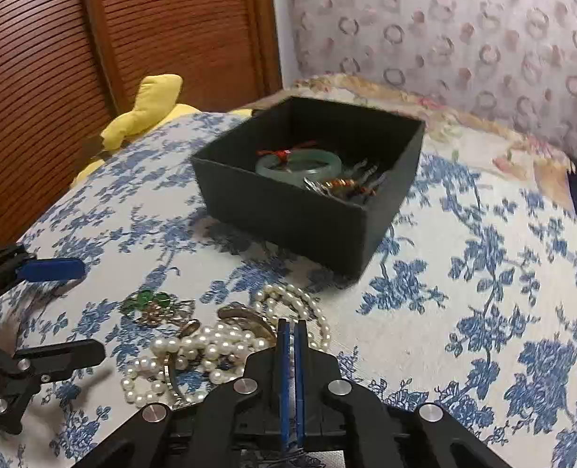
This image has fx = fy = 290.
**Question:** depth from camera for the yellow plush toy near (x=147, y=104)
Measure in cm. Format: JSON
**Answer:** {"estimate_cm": 56.6}

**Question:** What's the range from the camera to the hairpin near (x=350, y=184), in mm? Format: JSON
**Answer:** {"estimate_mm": 216}

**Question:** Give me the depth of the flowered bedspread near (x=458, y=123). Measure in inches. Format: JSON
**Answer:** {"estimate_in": 38.9}

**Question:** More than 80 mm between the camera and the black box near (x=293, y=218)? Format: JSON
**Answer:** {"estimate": true}

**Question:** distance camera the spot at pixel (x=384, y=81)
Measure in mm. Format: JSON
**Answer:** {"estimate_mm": 1789}

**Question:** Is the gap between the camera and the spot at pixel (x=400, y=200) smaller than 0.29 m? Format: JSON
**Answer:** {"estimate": true}

